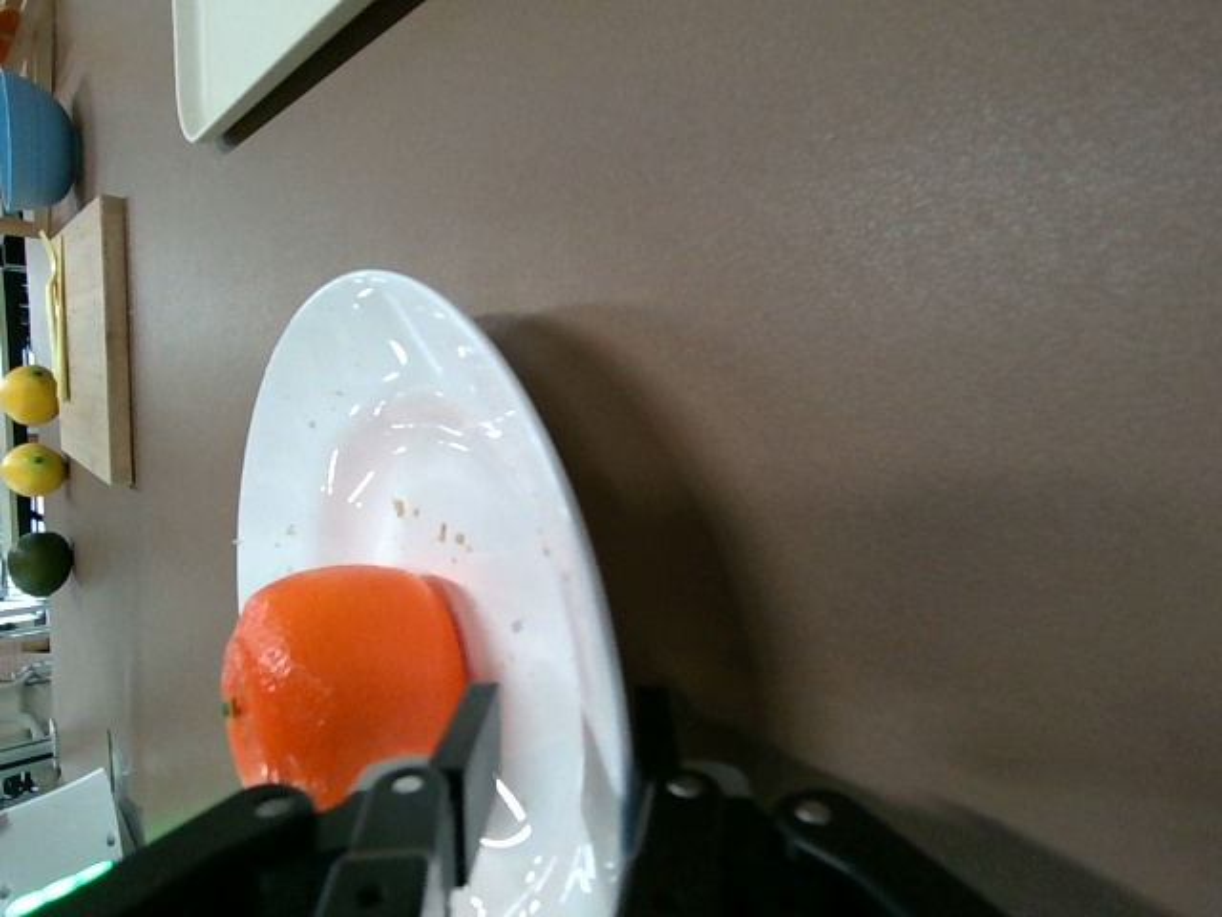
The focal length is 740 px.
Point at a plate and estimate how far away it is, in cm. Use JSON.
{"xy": [401, 449], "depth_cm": 24.1}
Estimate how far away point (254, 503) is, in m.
0.271
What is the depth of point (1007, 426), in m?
0.114
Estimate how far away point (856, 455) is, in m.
0.133
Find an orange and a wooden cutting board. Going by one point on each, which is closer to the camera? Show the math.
Orange: pixel (346, 667), depth ≈ 18.8 cm
Wooden cutting board: pixel (96, 415), depth ≈ 66.6 cm
Comparison: 18.8 < 66.6
Closer to the camera: orange
